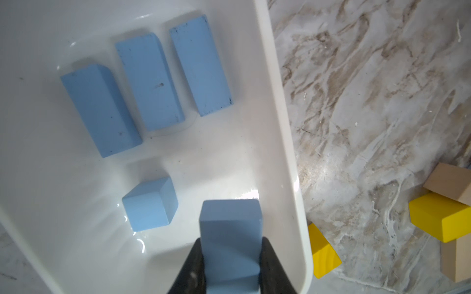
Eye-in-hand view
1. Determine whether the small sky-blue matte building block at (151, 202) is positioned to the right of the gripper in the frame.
No
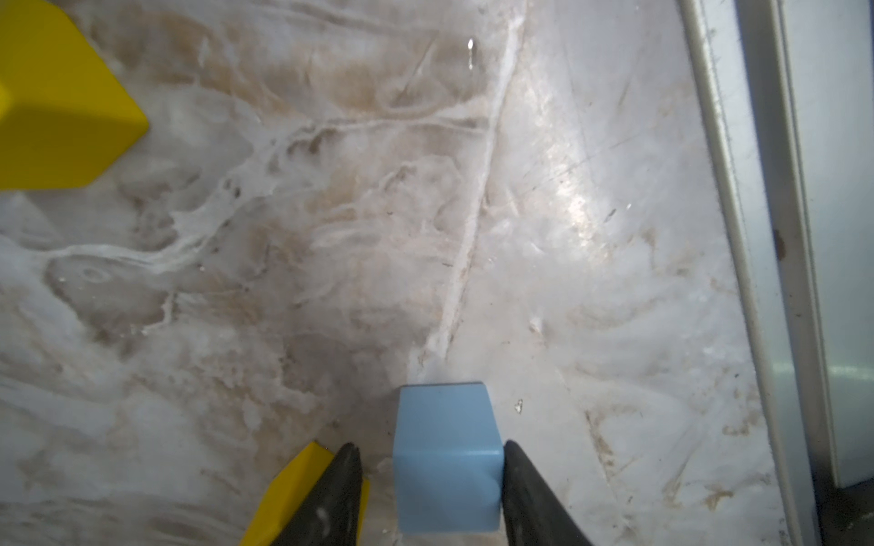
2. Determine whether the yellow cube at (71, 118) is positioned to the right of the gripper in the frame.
No
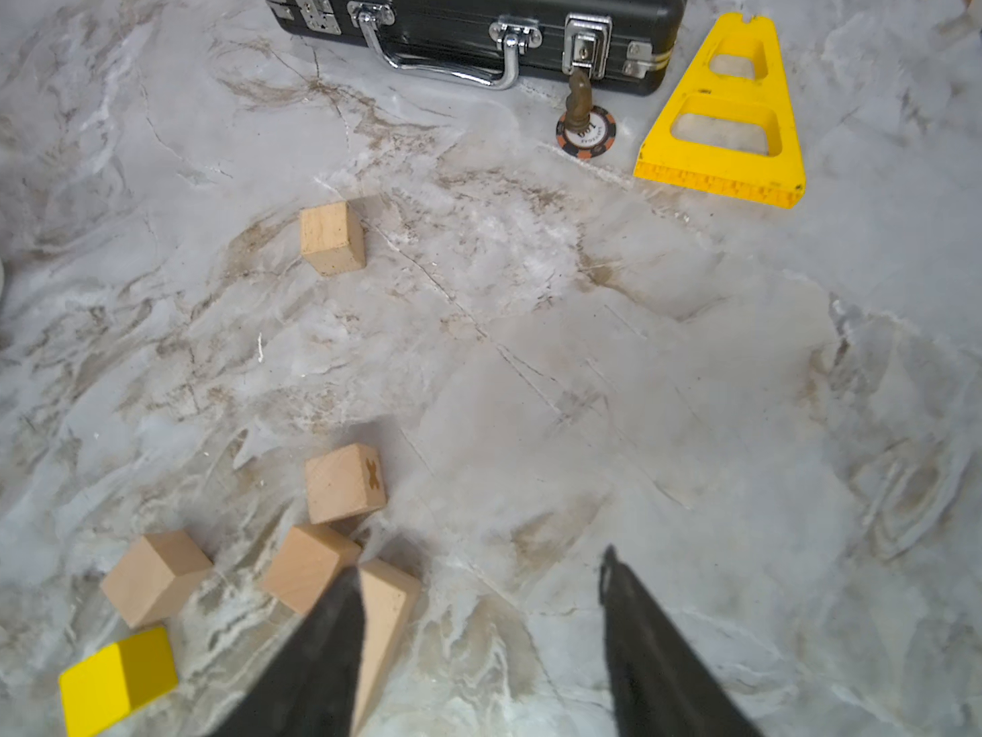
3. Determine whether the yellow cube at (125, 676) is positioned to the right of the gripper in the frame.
No
